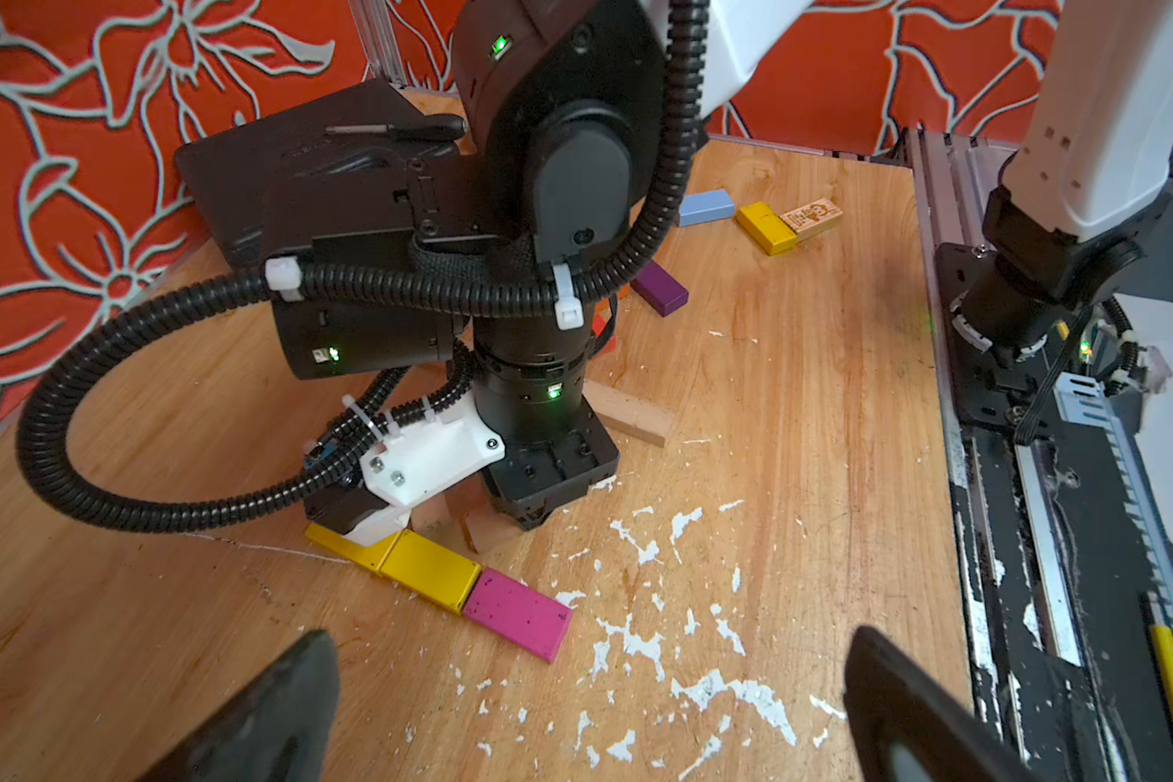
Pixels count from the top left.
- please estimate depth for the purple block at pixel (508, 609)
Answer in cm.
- About 31.2 cm from the camera.
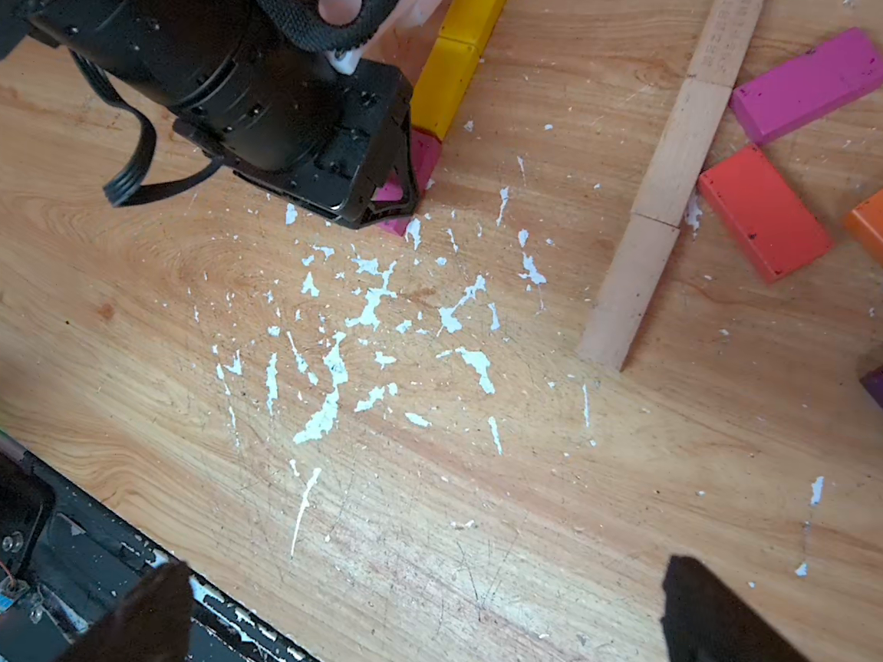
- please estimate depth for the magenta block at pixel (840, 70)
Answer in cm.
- About 25.5 cm from the camera.
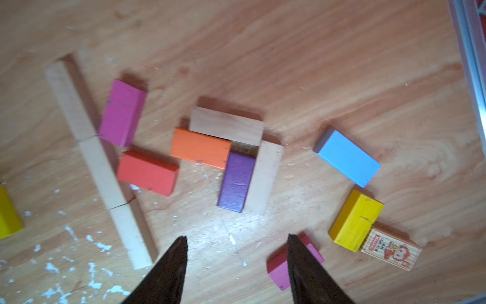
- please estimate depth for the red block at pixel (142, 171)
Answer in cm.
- About 18.5 cm from the camera.
